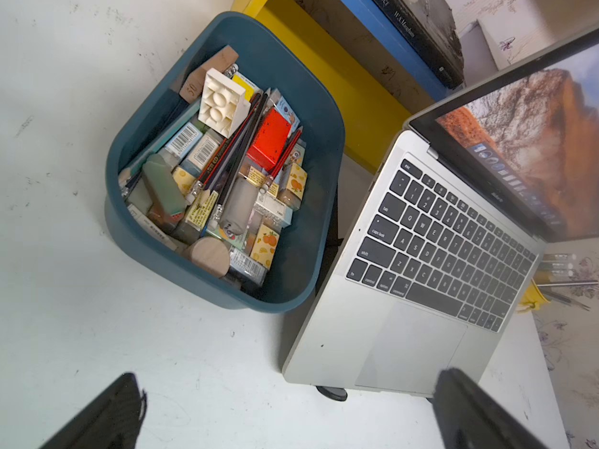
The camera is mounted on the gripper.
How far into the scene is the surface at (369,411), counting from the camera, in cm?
Approx. 33.2 centimeters
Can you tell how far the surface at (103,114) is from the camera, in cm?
Approx. 24.3 centimeters
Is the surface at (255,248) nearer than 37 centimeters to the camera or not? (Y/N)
Y
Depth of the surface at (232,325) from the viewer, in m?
Approx. 0.262 meters
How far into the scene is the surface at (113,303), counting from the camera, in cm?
Approx. 21.1 centimeters
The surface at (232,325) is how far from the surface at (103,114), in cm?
Approx. 18.5 centimeters
